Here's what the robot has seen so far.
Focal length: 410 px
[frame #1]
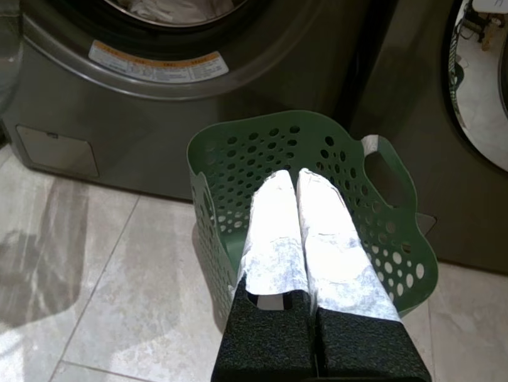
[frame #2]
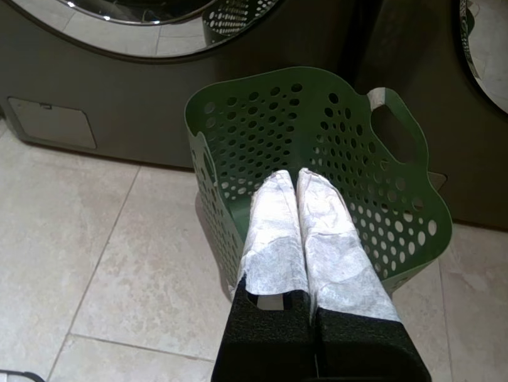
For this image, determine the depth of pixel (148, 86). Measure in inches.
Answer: 29.1 in
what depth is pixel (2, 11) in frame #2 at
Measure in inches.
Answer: 26.0 in
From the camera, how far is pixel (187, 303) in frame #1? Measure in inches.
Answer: 31.5 in
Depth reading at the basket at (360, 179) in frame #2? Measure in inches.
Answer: 26.6 in
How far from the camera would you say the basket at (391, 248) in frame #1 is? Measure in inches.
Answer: 24.5 in
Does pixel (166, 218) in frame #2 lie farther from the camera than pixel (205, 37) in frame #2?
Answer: yep
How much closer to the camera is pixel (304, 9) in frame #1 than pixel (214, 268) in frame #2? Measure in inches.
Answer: 7.8 in
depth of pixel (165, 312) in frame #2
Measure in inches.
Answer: 29.0 in
